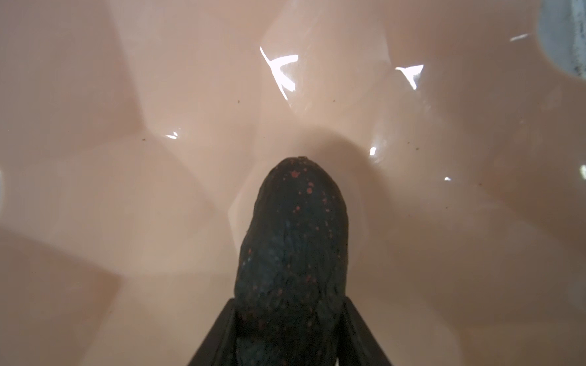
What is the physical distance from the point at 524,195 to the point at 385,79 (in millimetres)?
77

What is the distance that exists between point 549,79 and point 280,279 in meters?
0.125

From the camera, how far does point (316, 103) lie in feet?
0.382

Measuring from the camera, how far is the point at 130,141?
97mm

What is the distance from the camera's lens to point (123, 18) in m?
0.083

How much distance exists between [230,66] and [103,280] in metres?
0.104

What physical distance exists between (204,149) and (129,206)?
41 millimetres

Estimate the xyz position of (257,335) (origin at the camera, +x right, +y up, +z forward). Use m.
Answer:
(-0.013, -0.050, 0.078)

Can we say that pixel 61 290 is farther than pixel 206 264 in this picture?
No

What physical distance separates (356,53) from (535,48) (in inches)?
2.60

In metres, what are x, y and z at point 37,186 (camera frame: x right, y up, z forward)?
(-0.095, -0.001, 0.081)

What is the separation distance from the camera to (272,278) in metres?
0.080

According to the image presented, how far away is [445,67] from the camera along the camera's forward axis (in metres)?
0.099

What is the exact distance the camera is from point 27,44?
71 mm

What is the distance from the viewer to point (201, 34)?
94mm

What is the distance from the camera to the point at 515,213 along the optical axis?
10.1 centimetres

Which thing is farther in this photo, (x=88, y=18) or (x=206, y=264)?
(x=206, y=264)

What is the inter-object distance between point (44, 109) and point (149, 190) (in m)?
0.044

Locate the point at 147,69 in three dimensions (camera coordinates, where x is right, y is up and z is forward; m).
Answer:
(-0.062, 0.045, 0.092)

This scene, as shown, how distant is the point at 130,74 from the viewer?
9.0cm

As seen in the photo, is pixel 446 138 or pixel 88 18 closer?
pixel 88 18
